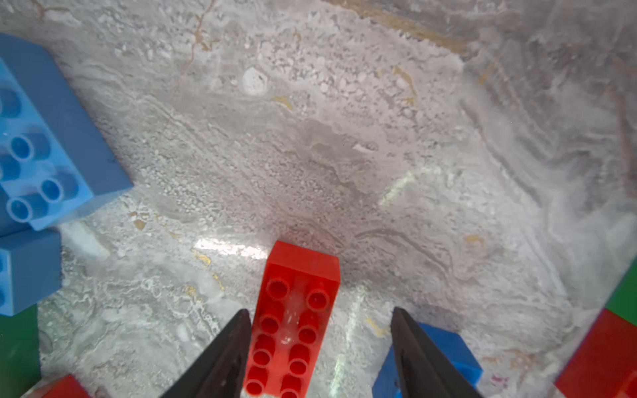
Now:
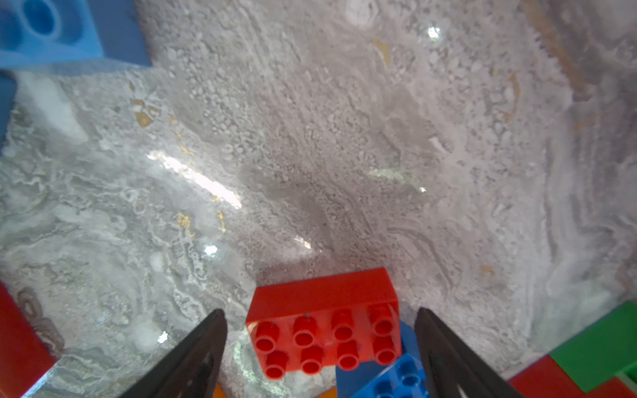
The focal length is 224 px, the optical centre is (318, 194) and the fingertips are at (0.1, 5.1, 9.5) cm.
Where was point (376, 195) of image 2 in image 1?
[331, 211]
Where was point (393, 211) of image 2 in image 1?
[353, 219]
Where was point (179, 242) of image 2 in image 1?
[193, 310]
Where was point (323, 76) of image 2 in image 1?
[248, 139]
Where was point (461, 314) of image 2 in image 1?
[473, 294]
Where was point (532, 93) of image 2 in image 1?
[421, 73]
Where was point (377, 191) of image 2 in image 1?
[330, 207]
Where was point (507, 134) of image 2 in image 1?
[419, 114]
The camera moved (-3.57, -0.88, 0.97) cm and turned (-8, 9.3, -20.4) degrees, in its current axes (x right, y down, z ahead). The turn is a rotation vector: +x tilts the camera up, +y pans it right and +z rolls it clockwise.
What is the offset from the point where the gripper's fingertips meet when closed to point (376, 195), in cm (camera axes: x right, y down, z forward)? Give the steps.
Match in image 1: (331, 211)
Lens distortion: small
Corrected for the turn = (331, 211) rotated by (8, -9.3, 20.4) degrees = (294, 177)
Parallax in x = 294 - 376 = -82 px
Pixels from centre = 294 - 318 = -24 px
Depth = (focal length * move right - pixels from centre * move ahead) / parallax = (224 * (-3.57) - (-24) * 0.97) / (-82) = (-799.68 - (-23.28)) / (-82) = -776.4 / (-82) = 9.5 cm
Right of the camera = (x - centre x) * depth / focal length = (376 - 318) * 9.5 / 224 = 2.5 cm
Down from the camera = (y - centre y) * depth / focal length = (195 - 194) * 9.5 / 224 = 0.0 cm
From the fingertips = (right, down, depth) - fingertips = (2.5, 0.0, 9.5) - (0.1, 5.1, 9.5) = (2.4, -5.1, 0.0) cm
Would closing now pinch that exact spot? no
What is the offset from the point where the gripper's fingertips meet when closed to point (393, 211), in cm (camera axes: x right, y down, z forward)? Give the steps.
Match in image 1: (353, 219)
Lens distortion: small
Corrected for the turn = (353, 219) rotated by (8, -9.3, 20.4) degrees = (312, 192)
Parallax in x = 312 - 393 = -81 px
Pixels from centre = 312 - 318 = -6 px
Depth = (focal length * move right - pixels from centre * move ahead) / parallax = (224 * (-3.57) - (-6) * 0.97) / (-81) = (-799.68 - (-5.82)) / (-81) = -793.86 / (-81) = 9.8 cm
Right of the camera = (x - centre x) * depth / focal length = (393 - 318) * 9.8 / 224 = 3.3 cm
Down from the camera = (y - centre y) * depth / focal length = (211 - 194) * 9.8 / 224 = 0.7 cm
From the fingertips = (right, down, depth) - fingertips = (3.3, 0.7, 9.8) - (0.1, 5.1, 9.5) = (3.2, -4.4, 0.3) cm
Would closing now pinch that exact spot? no
